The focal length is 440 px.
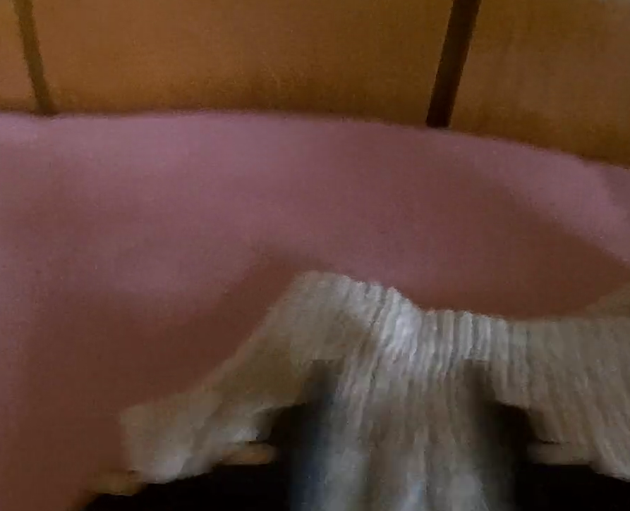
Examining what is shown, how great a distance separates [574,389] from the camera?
144mm

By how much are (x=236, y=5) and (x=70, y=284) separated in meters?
0.22

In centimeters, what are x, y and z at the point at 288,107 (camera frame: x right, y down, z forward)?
(-2.4, -11.9, 33.7)

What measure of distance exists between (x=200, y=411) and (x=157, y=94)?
28.2 centimetres

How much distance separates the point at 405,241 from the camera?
238 mm

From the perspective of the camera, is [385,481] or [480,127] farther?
[480,127]

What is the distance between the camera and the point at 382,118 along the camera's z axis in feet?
1.11

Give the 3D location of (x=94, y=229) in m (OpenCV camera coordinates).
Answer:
(-0.136, -0.016, 0.241)

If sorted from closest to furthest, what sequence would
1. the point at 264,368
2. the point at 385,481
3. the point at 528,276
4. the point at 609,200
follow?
the point at 385,481 → the point at 264,368 → the point at 528,276 → the point at 609,200

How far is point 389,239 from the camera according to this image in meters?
0.24

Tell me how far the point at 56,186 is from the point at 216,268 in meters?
0.16

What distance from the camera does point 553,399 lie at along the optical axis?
0.466 ft

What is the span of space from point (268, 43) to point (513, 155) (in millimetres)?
212

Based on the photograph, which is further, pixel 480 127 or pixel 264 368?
pixel 480 127

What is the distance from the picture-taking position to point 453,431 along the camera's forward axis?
0.445 feet

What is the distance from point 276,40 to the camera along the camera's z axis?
0.972 ft

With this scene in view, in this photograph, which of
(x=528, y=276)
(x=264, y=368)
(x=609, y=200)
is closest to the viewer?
(x=264, y=368)

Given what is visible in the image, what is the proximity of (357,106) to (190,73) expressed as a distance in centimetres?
13.9

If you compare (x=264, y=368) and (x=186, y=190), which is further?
(x=186, y=190)

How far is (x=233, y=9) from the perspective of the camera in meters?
0.28

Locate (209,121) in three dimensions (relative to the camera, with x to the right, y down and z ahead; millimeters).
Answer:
(-87, -105, 328)

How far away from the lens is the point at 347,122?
33.3cm

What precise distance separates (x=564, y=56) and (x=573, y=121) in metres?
0.07
